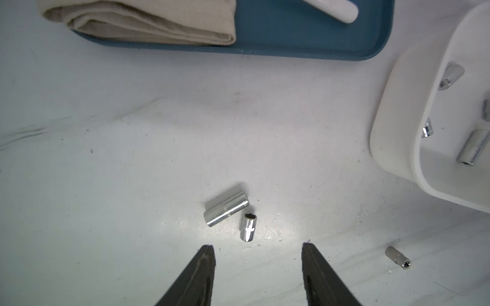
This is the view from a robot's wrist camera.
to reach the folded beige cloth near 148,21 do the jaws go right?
nope

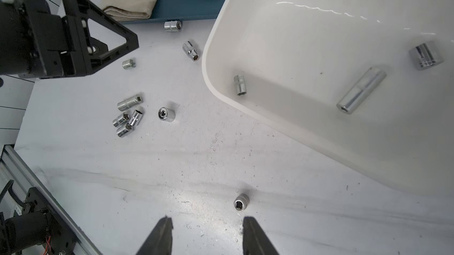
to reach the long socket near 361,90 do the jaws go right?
yep

